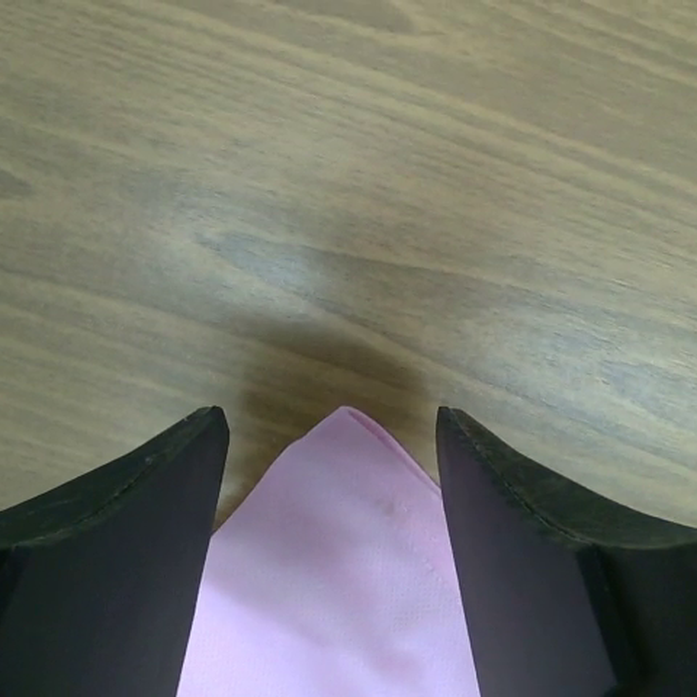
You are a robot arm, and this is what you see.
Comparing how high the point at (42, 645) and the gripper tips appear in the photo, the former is lower.
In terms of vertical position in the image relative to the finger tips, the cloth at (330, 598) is further down.
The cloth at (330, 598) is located 6.7 centimetres from the end effector's fingertips.
